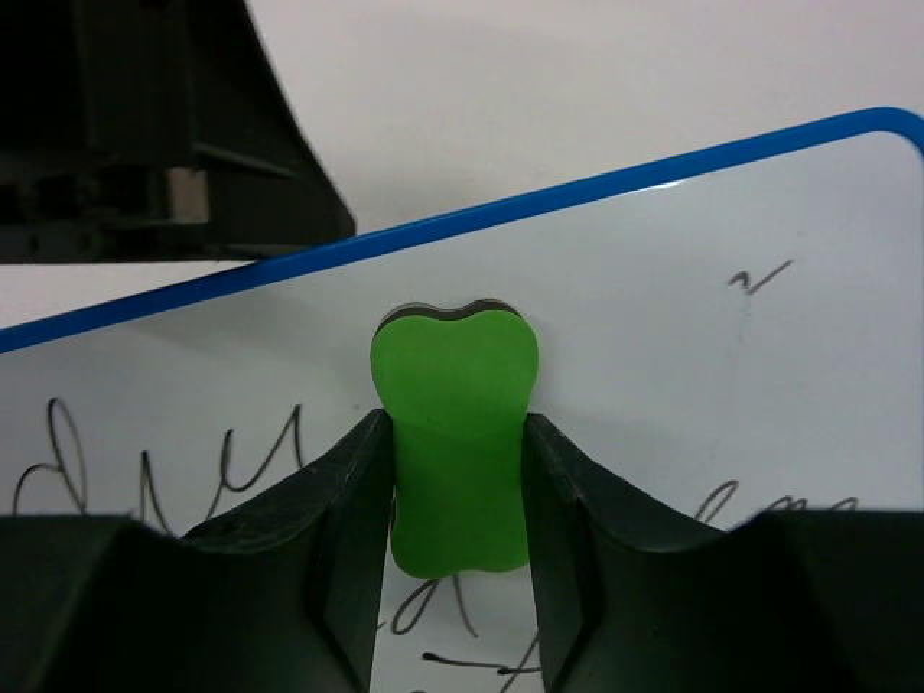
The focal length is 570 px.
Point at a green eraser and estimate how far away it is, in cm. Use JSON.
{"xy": [455, 361], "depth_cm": 13.5}
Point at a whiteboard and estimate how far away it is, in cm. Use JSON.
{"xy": [721, 361], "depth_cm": 14.9}
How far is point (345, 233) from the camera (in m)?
0.181
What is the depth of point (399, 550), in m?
0.143
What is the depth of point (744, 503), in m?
0.159
